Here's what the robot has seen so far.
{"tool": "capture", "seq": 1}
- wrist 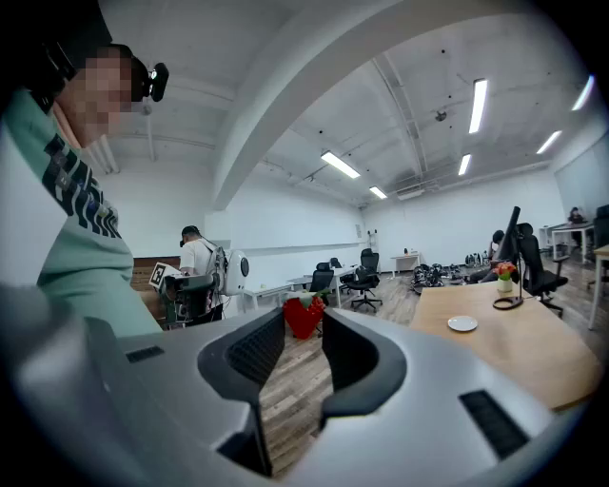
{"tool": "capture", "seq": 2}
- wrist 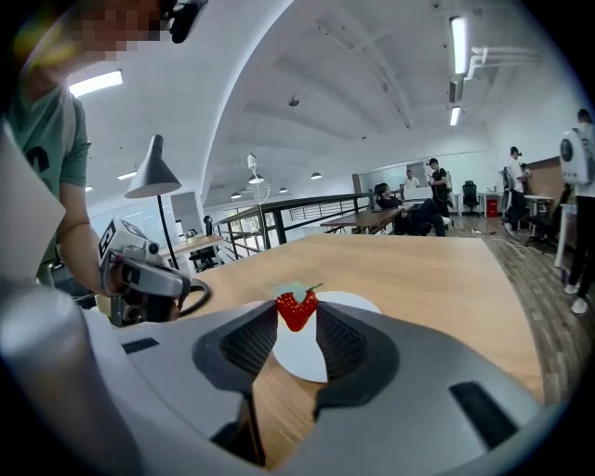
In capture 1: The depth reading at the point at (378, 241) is 5.83 metres.
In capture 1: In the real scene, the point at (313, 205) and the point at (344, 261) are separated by 2.20 metres, point to point.
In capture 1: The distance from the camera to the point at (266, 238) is 2.96 metres.
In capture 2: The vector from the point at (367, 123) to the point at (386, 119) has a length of 0.66 metres.
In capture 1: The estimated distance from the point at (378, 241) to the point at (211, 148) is 6.39 metres.
